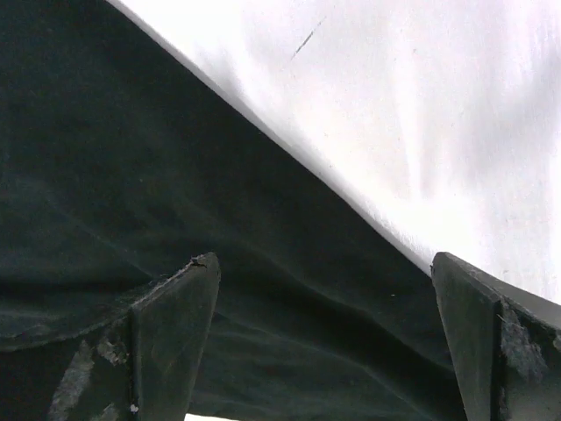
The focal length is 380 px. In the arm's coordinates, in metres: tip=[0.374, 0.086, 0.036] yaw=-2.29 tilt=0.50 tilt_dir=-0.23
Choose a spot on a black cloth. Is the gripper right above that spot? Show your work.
Black cloth: pixel (117, 175)
Spot straight below the gripper: (343, 223)
Error right in the image ≈ -0.121 m
Error up in the image ≈ 0.015 m
Image right, in the arm's axes = (cos(yaw), sin(yaw)) = (cos(-2.29), sin(-2.29)) = (-0.659, -0.752)
Image up, in the arm's axes = (-sin(yaw), cos(yaw)) = (0.752, -0.659)
Move = error right × image right + error up × image up = -0.121 × (-0.659, -0.752) + 0.015 × (0.752, -0.659) = (0.091, 0.081) m
Goal = tip + move = (0.374, 0.086) + (0.091, 0.081) = (0.465, 0.167) m
Distance to move = √(0.091² + 0.081²) = 0.122 m
Lined up (within 0.02 m)? 0.122 ≥ 0.02, so no
